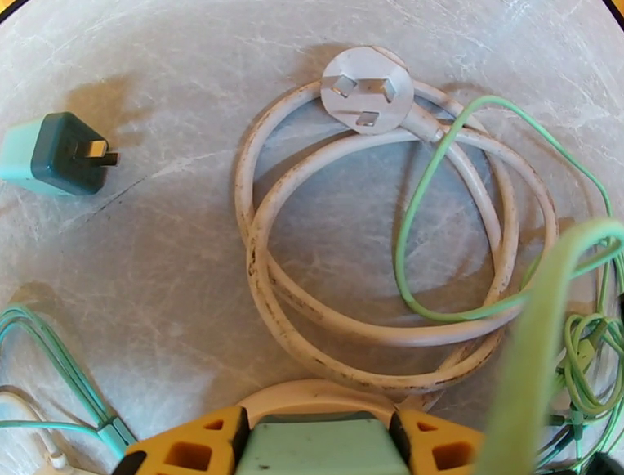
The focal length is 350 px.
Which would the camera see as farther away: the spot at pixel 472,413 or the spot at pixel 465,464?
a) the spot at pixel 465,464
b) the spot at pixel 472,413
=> b) the spot at pixel 472,413
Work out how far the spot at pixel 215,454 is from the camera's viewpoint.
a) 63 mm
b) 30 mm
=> a) 63 mm
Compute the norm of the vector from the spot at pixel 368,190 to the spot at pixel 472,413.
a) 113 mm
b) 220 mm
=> a) 113 mm
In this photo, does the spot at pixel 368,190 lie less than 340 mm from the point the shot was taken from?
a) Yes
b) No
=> a) Yes
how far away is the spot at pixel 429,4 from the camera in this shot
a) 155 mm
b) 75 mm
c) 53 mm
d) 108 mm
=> a) 155 mm
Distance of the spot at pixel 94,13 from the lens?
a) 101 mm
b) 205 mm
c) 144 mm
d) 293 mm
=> c) 144 mm
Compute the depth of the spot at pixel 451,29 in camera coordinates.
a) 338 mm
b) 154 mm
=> b) 154 mm
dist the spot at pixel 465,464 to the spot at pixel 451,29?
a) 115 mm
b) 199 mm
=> b) 199 mm
